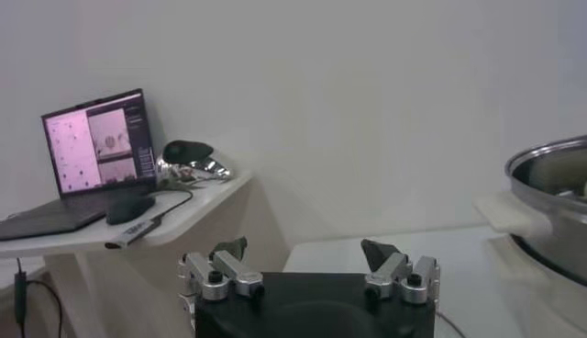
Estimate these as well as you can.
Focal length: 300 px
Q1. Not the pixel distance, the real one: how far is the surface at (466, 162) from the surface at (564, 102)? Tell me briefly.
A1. That's roughly 20.2 cm.

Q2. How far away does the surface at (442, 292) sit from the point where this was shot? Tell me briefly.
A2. It's 49.1 cm away.

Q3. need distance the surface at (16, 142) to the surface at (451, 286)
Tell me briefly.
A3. Around 121.4 cm, point to point.

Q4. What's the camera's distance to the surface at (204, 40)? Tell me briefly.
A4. The camera is 71.3 cm from the surface at (204, 40).

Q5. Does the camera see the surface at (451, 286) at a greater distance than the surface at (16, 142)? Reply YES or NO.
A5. NO

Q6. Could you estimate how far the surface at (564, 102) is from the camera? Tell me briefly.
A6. 58.2 cm or so.

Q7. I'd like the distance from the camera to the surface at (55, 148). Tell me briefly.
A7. It's about 85.4 cm away.

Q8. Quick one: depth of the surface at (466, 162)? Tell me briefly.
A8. Close to 64.7 cm.

